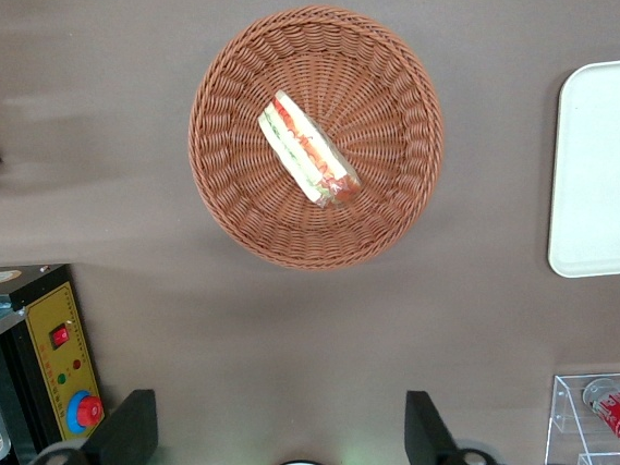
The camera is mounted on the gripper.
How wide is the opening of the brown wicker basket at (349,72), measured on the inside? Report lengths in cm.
27.4

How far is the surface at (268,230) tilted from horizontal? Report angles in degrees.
56

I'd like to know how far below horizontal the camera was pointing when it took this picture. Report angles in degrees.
75

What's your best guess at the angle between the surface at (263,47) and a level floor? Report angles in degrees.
60

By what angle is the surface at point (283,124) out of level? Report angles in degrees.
45

